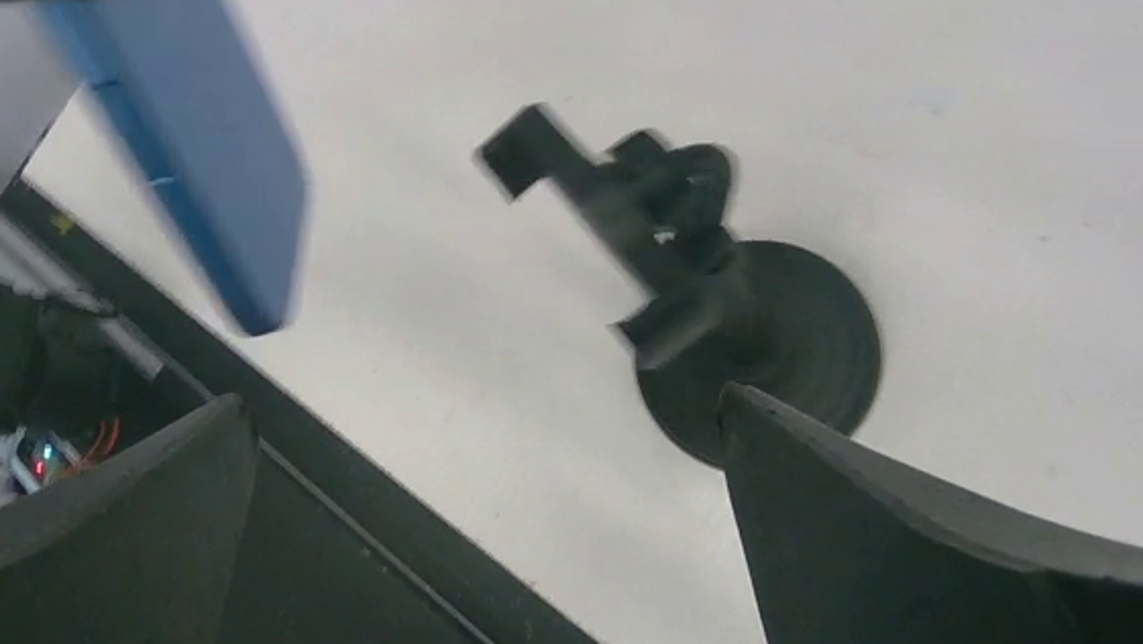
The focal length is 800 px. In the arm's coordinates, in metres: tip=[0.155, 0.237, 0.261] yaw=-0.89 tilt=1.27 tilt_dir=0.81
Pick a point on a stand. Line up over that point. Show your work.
Stand: pixel (701, 331)
Where the gripper would land: (701, 524)
Offset right in the picture ≈ 0.033 m
Offset up in the picture ≈ 0.027 m
Picture right, in the arm's axes = (cos(yaw), sin(yaw)) = (cos(-0.89), sin(-0.89)) = (0.629, -0.777)
Picture up, in the arm's axes = (-sin(yaw), cos(yaw)) = (0.777, 0.629)
Move = offset right · picture right + offset up · picture up = 0.033 · (0.629, -0.777) + 0.027 · (0.777, 0.629) = (0.042, -0.009) m
New position = tip + move = (0.155, 0.237) + (0.042, -0.009) = (0.197, 0.228) m
Length of the move = √(0.042² + (-0.009)²) = 0.043 m
Lined up to begin with (within 0.02 m)? 0.043 ≥ 0.02, so no
